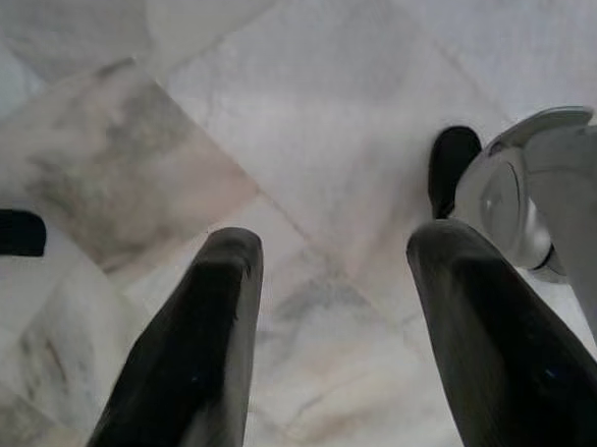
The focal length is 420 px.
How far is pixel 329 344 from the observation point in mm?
664

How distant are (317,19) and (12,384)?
88.7cm

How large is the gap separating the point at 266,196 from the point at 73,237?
35.4 cm

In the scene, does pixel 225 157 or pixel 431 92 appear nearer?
pixel 431 92

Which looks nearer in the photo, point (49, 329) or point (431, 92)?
point (431, 92)

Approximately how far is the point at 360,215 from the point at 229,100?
25.9cm

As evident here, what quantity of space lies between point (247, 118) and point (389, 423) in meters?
0.536

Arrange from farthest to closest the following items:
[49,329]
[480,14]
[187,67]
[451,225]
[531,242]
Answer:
[49,329] → [187,67] → [480,14] → [531,242] → [451,225]

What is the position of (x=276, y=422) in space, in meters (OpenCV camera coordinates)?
(-0.037, 0.343, 0.718)

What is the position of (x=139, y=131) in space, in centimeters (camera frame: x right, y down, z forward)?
(-25.1, -14.5, 65.4)

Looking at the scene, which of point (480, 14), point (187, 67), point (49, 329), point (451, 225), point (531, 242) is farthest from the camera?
point (49, 329)

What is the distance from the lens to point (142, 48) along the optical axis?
62.6 cm

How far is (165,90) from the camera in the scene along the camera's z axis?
2.075ft

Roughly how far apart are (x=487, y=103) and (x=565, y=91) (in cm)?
10.3

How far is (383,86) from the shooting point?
578mm

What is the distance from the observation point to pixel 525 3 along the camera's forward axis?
1.743ft

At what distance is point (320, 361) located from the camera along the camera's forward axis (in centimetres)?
67.4

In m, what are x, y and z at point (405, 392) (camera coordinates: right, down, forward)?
(0.171, 0.269, 0.656)

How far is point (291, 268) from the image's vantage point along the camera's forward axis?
0.649m

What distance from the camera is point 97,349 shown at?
0.760 metres

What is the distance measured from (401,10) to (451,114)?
15.8 cm

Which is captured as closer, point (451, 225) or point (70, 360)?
point (451, 225)

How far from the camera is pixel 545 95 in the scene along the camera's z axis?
1.798 ft
